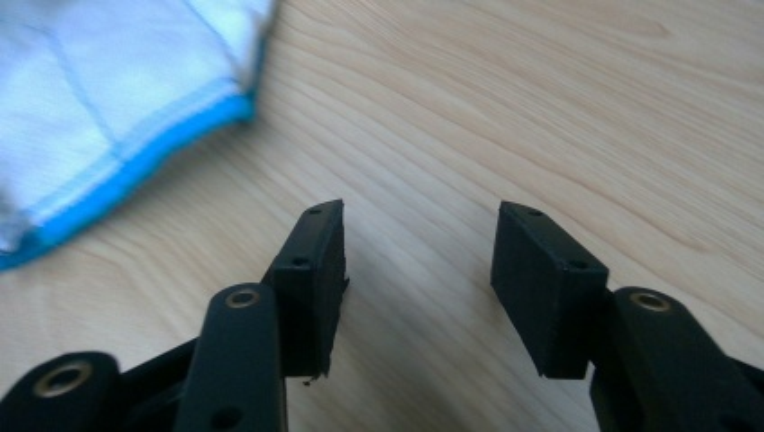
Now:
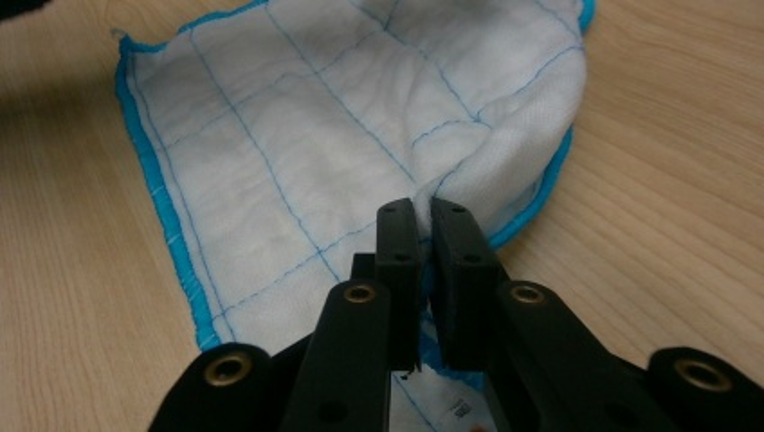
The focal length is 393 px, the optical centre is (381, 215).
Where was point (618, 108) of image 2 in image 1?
[413, 60]
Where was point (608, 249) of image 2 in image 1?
[387, 199]
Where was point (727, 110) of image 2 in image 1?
[506, 60]
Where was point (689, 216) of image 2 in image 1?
[464, 161]
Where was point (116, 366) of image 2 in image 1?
out of view
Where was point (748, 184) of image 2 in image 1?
[517, 127]
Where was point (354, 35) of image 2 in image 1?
out of view
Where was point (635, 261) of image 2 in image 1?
[411, 209]
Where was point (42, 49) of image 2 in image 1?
out of view
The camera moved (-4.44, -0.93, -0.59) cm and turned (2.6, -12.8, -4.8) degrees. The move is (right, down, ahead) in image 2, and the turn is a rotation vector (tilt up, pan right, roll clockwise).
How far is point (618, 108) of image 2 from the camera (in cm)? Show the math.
Match in image 1: (413, 60)
Lens distortion: small
With the camera's turn undone = (413, 60) rotated by (-2.6, 12.8, 4.8) degrees = (516, 80)
Parallax in x = 516 - 618 = -102 px
Pixels from centre = 516 - 381 = 135 px
Depth = (focal length × move right - pixels from centre × move ahead) / parallax = (393 × (-4.44) - 135 × (-0.59)) / (-102) = (-1744.92 - (-79.65)) / (-102) = -1665.27 / (-102) = 16.3 cm
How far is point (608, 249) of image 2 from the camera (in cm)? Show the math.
Match in image 1: (387, 199)
Lens distortion: small
With the camera's turn undone = (387, 199) rotated by (-2.6, 12.8, 4.8) degrees = (477, 221)
Parallax in x = 477 - 608 = -131 px
Pixels from centre = 477 - 381 = 96 px
Depth = (focal length × move right - pixels from centre × move ahead) / parallax = (393 × (-4.44) - 96 × (-0.59)) / (-131) = (-1744.92 - (-56.64)) / (-131) = -1688.28 / (-131) = 12.9 cm
